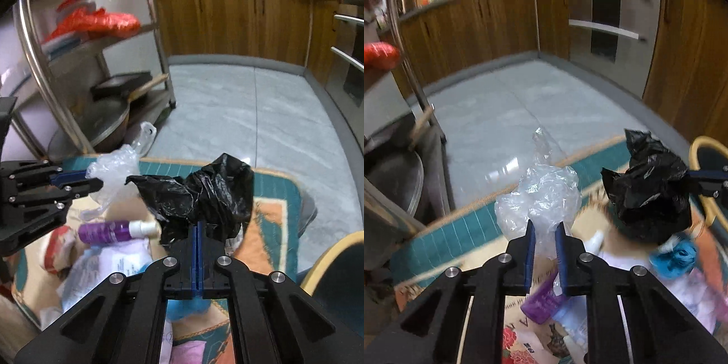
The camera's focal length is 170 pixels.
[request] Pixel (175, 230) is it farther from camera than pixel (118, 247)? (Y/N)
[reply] N
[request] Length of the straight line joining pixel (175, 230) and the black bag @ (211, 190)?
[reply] 4.5 cm
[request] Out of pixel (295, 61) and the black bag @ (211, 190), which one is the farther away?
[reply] pixel (295, 61)
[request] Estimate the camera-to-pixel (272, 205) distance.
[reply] 21.6 cm
